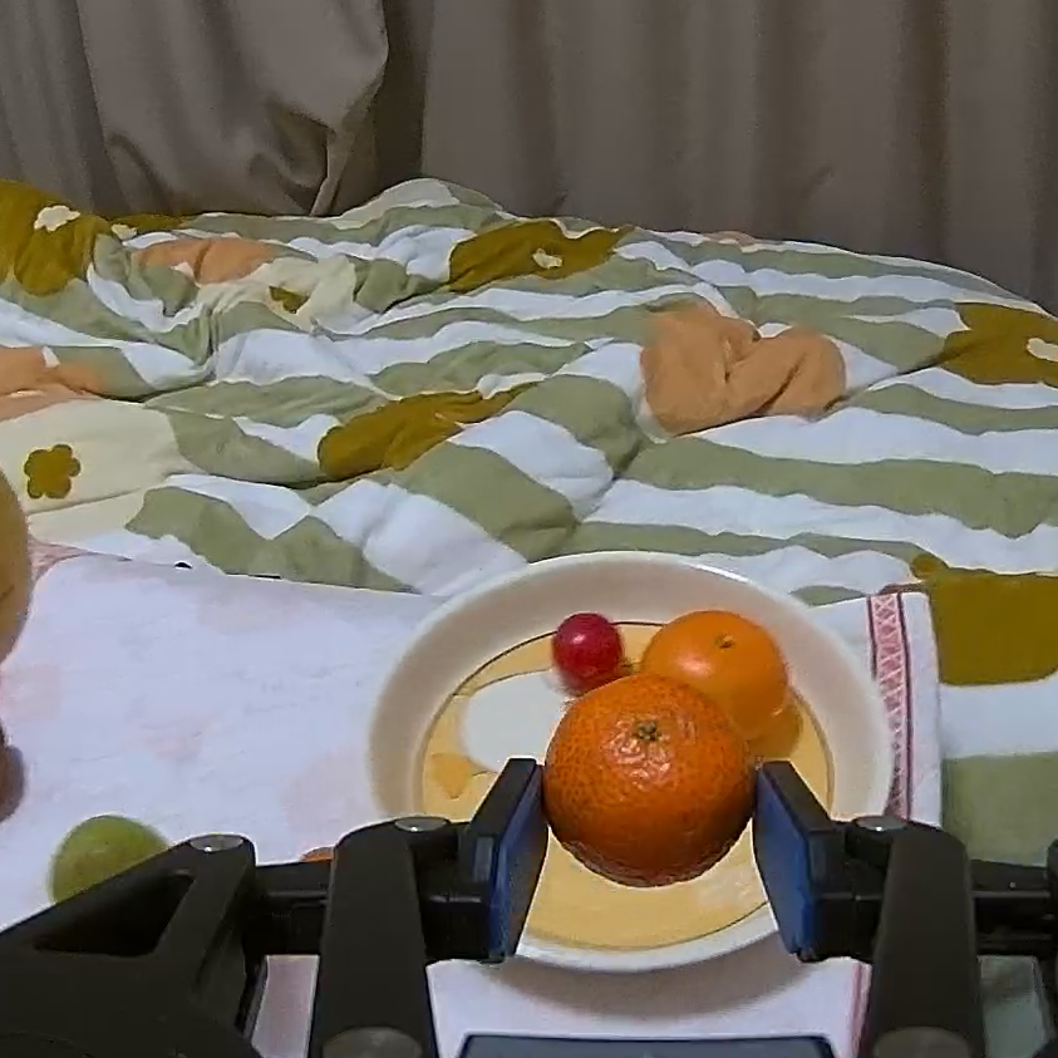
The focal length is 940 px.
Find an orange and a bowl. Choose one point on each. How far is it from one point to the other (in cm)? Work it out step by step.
Orange: pixel (646, 771), depth ≈ 13.4 cm
Bowl: pixel (591, 924), depth ≈ 31.2 cm
Offset in the image plane ≈ 9.6 cm
Depth offset = 31.2 - 13.4 = 17.8 cm
Total distance = √(offset in the image plane² + depth offset²) = √(9.6² + 17.8²) = 20.2 cm
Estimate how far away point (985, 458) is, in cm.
83.9
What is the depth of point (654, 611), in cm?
42.0
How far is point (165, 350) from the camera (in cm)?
100.3
